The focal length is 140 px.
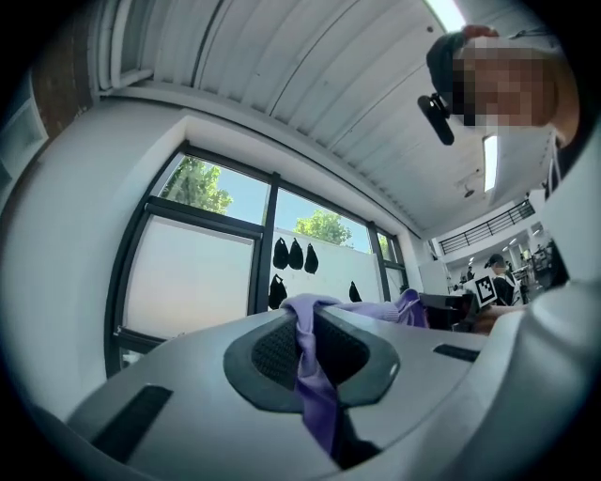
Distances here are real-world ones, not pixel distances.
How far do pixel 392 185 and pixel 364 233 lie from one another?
0.86 meters

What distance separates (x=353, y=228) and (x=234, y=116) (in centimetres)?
191.1

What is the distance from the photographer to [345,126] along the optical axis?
3.902 ft

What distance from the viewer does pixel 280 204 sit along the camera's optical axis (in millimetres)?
1386

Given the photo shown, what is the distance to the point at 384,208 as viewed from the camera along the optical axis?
2067 millimetres

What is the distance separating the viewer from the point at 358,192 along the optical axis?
5.617 feet

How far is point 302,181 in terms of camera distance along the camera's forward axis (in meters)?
1.49

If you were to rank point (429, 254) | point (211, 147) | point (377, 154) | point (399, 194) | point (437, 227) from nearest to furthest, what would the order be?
point (211, 147) → point (377, 154) → point (399, 194) → point (437, 227) → point (429, 254)

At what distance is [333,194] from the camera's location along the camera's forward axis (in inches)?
66.24

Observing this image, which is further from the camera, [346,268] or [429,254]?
[429,254]

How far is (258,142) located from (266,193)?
1.524ft

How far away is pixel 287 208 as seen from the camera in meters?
1.42

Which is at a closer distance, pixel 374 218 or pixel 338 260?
pixel 338 260

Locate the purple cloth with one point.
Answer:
[314,377]

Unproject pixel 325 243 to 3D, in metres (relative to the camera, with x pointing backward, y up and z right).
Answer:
(-1.512, -0.056, 0.223)

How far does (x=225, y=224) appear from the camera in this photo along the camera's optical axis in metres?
0.93

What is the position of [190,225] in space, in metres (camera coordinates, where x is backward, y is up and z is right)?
(-0.816, 0.087, -0.783)

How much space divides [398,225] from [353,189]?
55.10 inches
